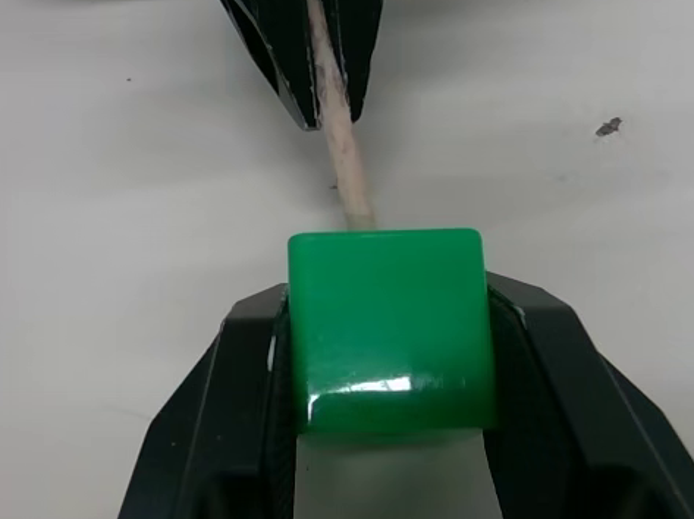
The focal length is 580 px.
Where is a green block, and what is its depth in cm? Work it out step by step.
Position in the image: (389, 307)
Edge pixels: (388, 232), (395, 436)
Size in pixels = √((395 − 388)² + (436 − 232)²) = 204 px
Real size ≈ 2.8 cm
Distance = focal length × real size / size in pixels = 580 × 2.8 / 204 = 8.0 cm
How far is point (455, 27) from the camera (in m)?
0.135
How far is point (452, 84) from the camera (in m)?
0.128
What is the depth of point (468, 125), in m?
0.123
